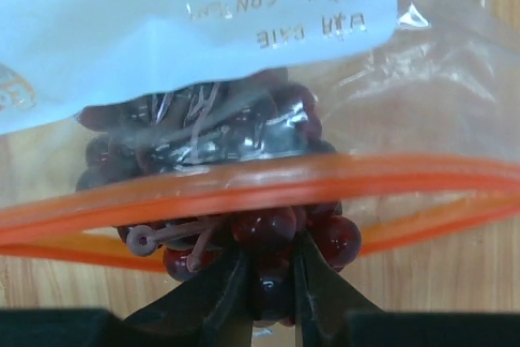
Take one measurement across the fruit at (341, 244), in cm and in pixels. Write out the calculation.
Actual size: about 1.8 cm
Endpoints: (326, 219), (351, 261)
Apparent size = sqrt((351 - 326)^2 + (261 - 219)^2) = 49 px
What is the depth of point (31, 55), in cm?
10.8
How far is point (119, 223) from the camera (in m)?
0.108
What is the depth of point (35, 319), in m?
0.034
